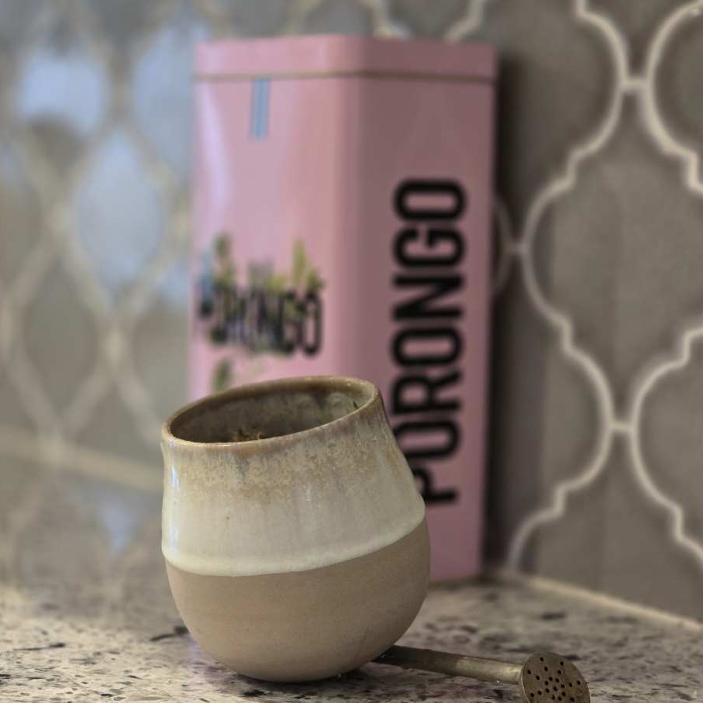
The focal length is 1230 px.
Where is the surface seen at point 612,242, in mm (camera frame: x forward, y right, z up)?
(706, 149, 62)

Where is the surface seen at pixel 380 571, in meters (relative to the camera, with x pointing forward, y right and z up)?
(0.53, 0.01, -0.10)

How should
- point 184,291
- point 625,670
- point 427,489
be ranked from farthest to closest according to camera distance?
point 184,291
point 427,489
point 625,670

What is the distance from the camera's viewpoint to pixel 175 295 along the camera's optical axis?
1008 mm

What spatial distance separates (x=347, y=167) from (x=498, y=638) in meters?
0.28

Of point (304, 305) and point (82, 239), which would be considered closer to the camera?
point (304, 305)

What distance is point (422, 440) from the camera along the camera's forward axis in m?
0.74

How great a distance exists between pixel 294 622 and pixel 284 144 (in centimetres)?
31

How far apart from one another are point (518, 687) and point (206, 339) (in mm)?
335

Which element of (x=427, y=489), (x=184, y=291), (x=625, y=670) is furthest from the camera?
(x=184, y=291)

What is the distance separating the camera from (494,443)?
783mm

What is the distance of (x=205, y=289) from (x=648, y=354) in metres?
0.28

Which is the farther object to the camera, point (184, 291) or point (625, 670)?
point (184, 291)

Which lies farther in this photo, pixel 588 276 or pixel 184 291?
pixel 184 291

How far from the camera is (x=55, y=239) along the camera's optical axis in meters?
1.12

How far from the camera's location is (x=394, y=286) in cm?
72

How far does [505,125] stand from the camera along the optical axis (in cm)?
76

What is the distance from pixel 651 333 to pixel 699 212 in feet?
0.24

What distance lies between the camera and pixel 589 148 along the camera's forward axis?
713mm

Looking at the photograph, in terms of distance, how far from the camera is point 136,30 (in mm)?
1014

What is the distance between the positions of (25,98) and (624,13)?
64 cm

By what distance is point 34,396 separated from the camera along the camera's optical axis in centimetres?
116

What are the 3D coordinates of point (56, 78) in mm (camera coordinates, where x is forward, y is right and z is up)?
(1102, -263, 243)
